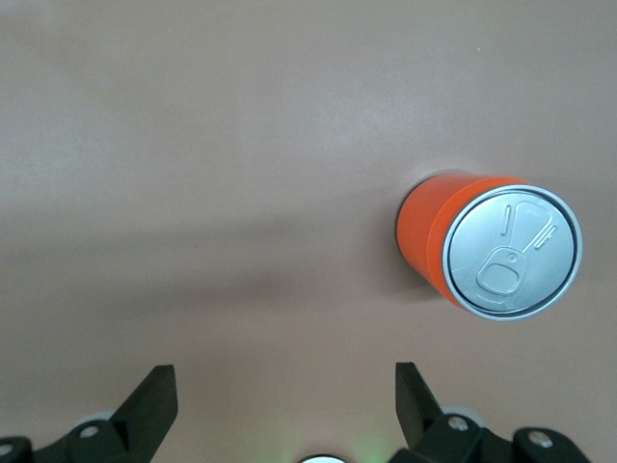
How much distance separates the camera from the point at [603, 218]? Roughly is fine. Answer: 25 in
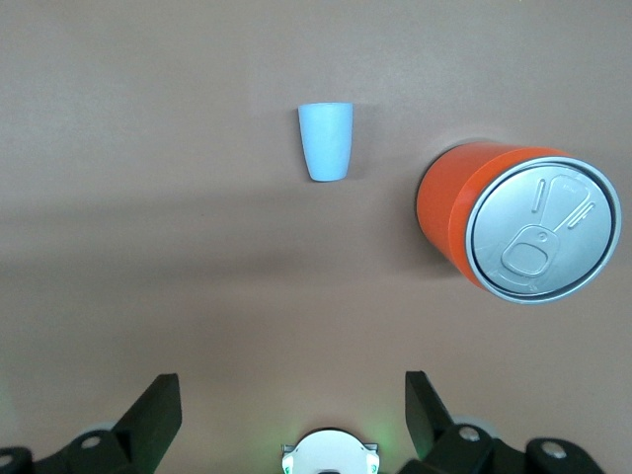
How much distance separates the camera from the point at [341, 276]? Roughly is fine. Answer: 25 in
